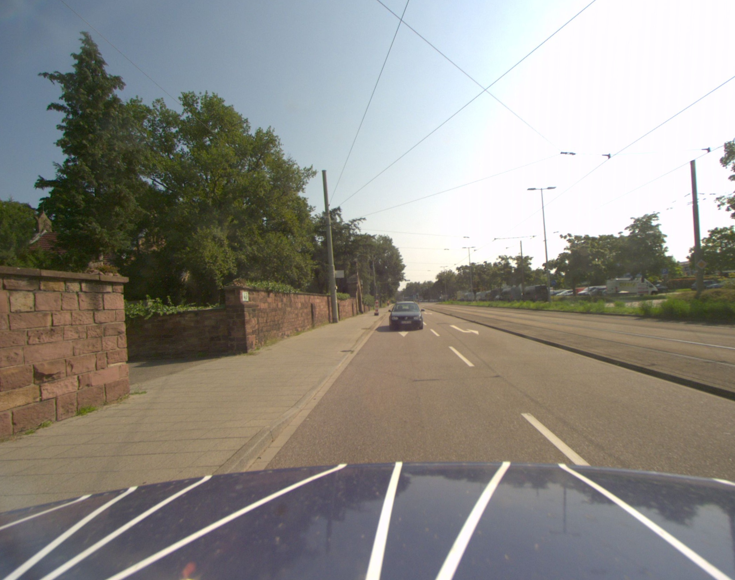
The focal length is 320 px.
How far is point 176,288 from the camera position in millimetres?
35645

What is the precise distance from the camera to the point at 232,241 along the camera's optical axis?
95.2 ft

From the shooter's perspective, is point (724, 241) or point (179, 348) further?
point (724, 241)

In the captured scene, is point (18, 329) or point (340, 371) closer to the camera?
point (18, 329)

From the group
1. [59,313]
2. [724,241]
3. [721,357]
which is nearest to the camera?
[59,313]

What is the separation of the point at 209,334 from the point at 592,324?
1533 centimetres

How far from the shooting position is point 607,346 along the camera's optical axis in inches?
326

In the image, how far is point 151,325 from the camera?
1072cm

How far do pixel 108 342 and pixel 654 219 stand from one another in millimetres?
47604

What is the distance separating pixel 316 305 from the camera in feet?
61.8

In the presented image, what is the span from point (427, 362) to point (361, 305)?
103 ft

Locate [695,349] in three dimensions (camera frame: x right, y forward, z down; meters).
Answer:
(8.08, 6.96, 1.47)

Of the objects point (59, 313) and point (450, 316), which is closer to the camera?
point (59, 313)

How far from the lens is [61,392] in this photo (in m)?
4.58

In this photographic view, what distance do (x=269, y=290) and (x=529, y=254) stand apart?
57410 millimetres

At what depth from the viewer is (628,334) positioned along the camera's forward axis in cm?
984

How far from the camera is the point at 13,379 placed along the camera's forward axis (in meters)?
4.11

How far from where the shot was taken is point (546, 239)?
25055mm

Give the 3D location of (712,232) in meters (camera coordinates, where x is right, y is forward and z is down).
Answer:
(51.05, 42.21, -8.60)

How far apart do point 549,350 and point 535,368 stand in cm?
256

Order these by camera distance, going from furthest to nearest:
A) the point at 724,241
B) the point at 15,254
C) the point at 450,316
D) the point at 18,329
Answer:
the point at 724,241 → the point at 450,316 → the point at 15,254 → the point at 18,329

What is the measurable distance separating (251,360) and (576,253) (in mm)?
39199

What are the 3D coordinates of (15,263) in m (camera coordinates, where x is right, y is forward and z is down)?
(-18.36, 18.96, -1.30)
